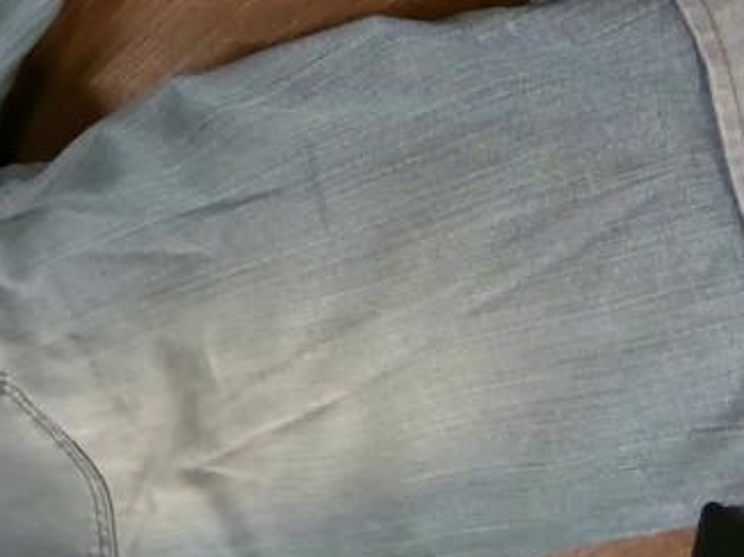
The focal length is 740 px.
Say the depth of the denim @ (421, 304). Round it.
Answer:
11 inches
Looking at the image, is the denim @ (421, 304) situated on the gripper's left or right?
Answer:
right
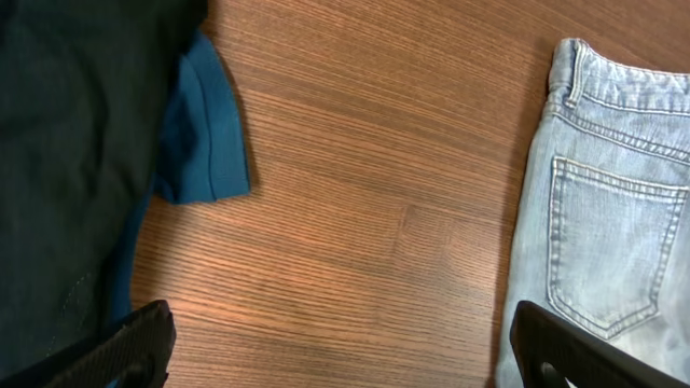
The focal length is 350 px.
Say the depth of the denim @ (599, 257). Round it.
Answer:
11 inches
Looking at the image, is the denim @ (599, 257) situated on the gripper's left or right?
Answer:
right
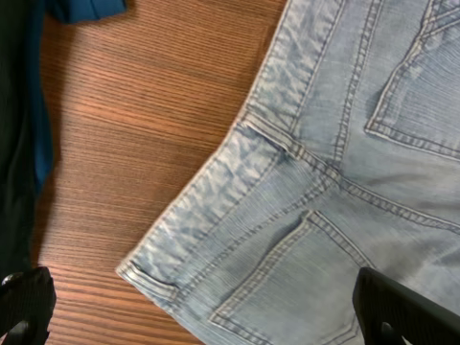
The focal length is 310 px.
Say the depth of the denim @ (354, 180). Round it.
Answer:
10 inches
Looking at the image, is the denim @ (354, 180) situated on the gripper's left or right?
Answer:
right
